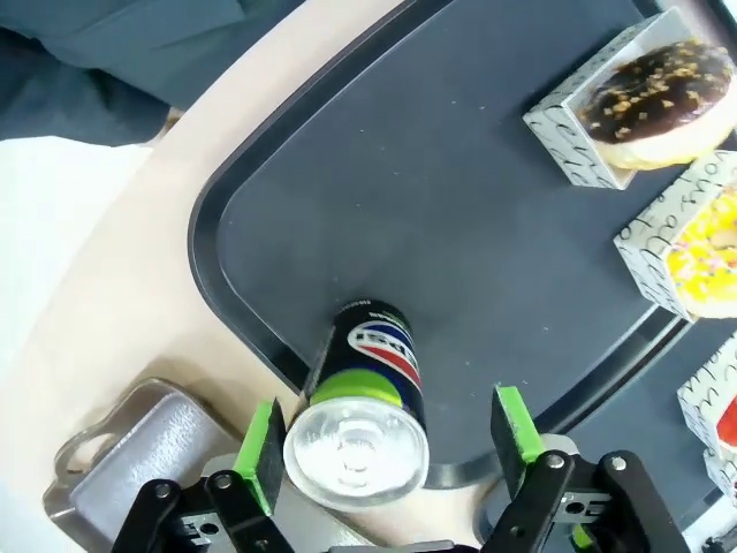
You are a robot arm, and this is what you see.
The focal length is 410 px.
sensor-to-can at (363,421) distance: 132 mm
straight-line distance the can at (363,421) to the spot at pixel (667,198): 227 mm
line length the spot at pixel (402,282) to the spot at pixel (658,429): 251 mm
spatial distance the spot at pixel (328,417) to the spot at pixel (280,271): 123 mm
